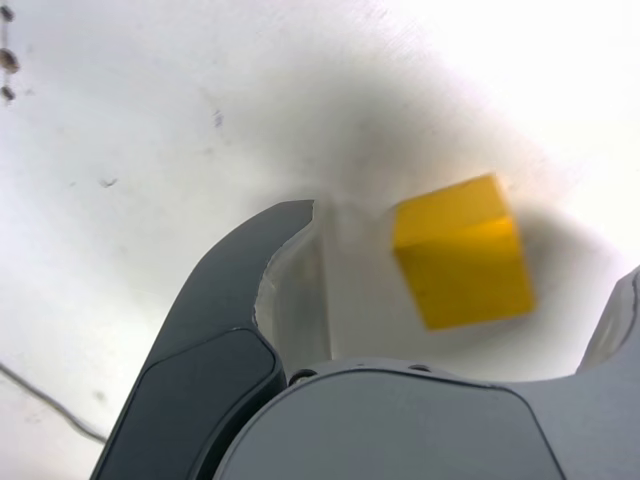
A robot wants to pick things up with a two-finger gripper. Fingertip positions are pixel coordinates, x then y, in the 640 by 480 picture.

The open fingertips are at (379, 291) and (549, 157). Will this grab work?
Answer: Yes

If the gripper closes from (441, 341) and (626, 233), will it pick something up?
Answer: No

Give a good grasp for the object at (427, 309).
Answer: [[386, 259], [541, 216]]

